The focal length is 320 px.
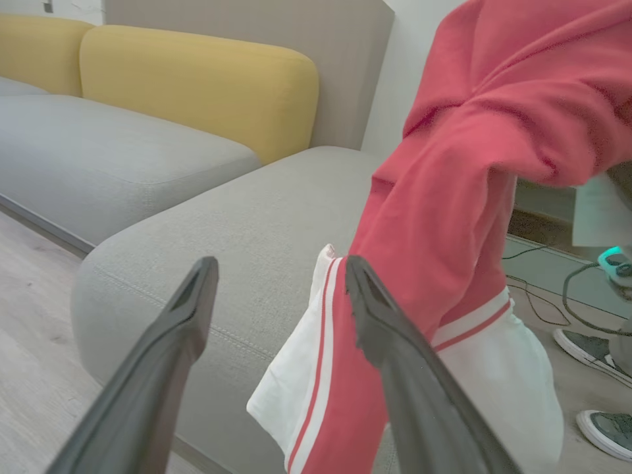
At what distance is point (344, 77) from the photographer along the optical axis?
1.239 metres

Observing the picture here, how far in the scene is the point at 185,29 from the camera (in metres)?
1.439

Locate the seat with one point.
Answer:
[240,218]

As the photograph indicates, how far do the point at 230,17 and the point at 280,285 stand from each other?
138.5 centimetres

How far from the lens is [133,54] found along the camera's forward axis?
128.4 centimetres

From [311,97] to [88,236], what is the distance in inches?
35.55

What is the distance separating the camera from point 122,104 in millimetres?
1396

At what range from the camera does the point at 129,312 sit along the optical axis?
439 mm

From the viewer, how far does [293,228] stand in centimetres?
61.9

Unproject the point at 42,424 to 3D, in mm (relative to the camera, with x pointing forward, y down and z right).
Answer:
(545, 351, -505)

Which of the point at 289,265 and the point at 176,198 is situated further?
the point at 176,198

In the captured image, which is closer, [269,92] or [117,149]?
[117,149]

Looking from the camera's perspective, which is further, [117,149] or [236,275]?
[117,149]

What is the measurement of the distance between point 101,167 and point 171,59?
2.271ft

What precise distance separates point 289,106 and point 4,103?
104.4 cm

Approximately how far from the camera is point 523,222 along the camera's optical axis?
4.477ft

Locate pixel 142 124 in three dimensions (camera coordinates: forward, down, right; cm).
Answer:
(107.9, -40.2, -61.6)

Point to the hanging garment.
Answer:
[497,131]

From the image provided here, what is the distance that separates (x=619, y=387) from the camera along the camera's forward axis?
0.955 metres
